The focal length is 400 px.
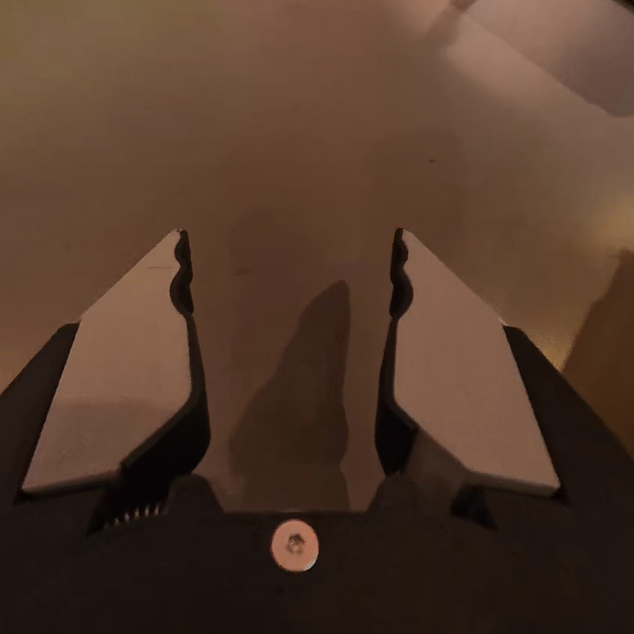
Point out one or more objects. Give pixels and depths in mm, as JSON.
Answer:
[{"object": "bare grey table", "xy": [280, 99], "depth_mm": 218}]

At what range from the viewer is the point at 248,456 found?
172 millimetres

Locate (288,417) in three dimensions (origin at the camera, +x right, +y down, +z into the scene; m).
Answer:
(-0.013, 0.041, 0.176)

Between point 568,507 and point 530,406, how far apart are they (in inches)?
0.69

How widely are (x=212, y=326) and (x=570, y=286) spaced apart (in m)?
0.166

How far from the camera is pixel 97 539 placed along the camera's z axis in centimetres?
5.3

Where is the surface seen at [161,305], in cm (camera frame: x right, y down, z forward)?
(-3.7, -0.3, 9.4)

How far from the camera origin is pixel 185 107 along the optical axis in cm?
21.5

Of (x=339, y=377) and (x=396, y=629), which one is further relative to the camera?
(x=339, y=377)

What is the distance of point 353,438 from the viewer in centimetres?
17.5

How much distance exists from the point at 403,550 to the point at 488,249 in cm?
17.2

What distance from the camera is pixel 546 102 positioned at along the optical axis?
221 millimetres

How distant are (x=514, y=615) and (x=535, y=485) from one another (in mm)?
21

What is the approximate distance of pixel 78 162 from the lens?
204 mm

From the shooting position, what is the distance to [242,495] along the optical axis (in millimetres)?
168

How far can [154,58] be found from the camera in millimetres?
224
